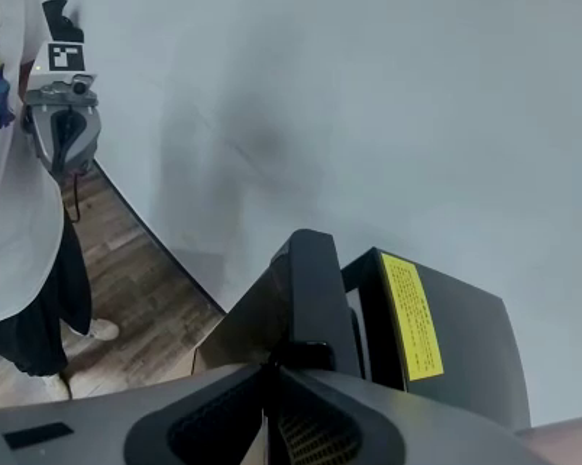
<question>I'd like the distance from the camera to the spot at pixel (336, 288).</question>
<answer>11.6 centimetres</answer>
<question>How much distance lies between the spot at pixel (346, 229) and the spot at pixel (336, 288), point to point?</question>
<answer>43.9 centimetres</answer>
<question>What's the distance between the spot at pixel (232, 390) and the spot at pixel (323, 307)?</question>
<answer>5.9 centimetres</answer>
